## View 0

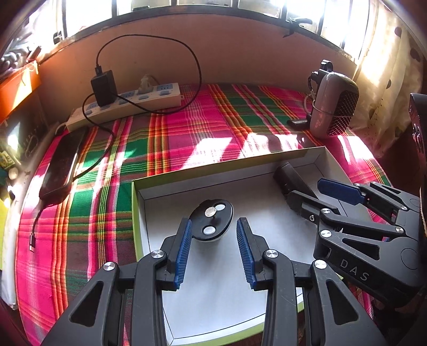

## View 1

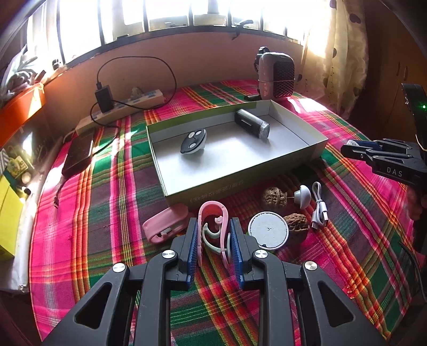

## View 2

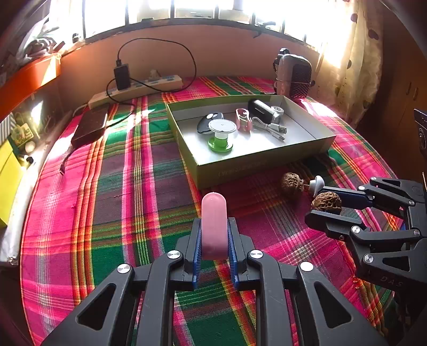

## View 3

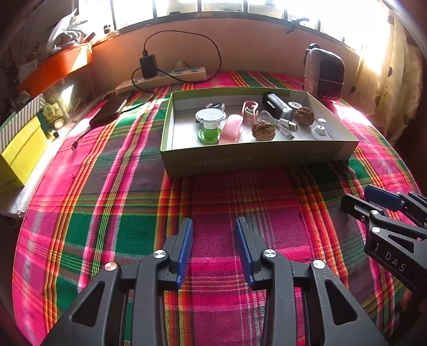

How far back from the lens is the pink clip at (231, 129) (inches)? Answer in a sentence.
The depth of the pink clip at (231, 129) is 6.7 inches.

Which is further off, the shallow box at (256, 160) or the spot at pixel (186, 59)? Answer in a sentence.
Between the shallow box at (256, 160) and the spot at pixel (186, 59), the more distant from the lens is the spot at pixel (186, 59).

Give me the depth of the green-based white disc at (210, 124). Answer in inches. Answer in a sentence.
The camera is separated from the green-based white disc at (210, 124) by 6.8 inches.

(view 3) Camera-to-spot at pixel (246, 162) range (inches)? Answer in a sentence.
The photo places the spot at pixel (246, 162) at a depth of 6.1 inches.

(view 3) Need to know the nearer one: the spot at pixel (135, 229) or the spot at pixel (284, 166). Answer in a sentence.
Between the spot at pixel (135, 229) and the spot at pixel (284, 166), the one closer to the camera is the spot at pixel (135, 229).

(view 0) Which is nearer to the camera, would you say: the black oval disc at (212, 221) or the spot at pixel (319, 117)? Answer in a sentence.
Of the black oval disc at (212, 221) and the spot at pixel (319, 117), the camera is closer to the black oval disc at (212, 221).

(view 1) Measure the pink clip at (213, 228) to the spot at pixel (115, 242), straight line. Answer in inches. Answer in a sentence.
The direct distance between the pink clip at (213, 228) and the spot at pixel (115, 242) works out to 4.4 inches.

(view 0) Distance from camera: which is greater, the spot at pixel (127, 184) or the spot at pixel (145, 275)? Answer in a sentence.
Between the spot at pixel (127, 184) and the spot at pixel (145, 275), the greater distance from the camera belongs to the spot at pixel (127, 184).

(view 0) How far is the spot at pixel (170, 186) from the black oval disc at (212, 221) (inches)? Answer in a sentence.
The real-world distance between the spot at pixel (170, 186) and the black oval disc at (212, 221) is approximately 2.2 inches.

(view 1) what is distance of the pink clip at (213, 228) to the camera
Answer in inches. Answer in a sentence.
The pink clip at (213, 228) has a depth from the camera of 4.6 inches.

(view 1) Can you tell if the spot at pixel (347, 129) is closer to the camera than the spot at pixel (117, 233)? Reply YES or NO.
NO

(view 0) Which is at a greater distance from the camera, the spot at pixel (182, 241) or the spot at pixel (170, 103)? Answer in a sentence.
For the spot at pixel (182, 241) versus the spot at pixel (170, 103), the deeper object is the spot at pixel (170, 103).

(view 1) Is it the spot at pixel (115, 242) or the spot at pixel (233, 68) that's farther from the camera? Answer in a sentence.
Comparing the spot at pixel (115, 242) with the spot at pixel (233, 68), the object at greater depth is the spot at pixel (233, 68).

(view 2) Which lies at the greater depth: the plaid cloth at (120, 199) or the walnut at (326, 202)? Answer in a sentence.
Between the plaid cloth at (120, 199) and the walnut at (326, 202), the object deeper in the scene is the plaid cloth.

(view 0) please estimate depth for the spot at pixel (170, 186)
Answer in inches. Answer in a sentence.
The z-distance from the camera to the spot at pixel (170, 186) is 6.3 inches.

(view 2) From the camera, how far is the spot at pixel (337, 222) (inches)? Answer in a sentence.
The range from the camera to the spot at pixel (337, 222) is 3.9 inches.

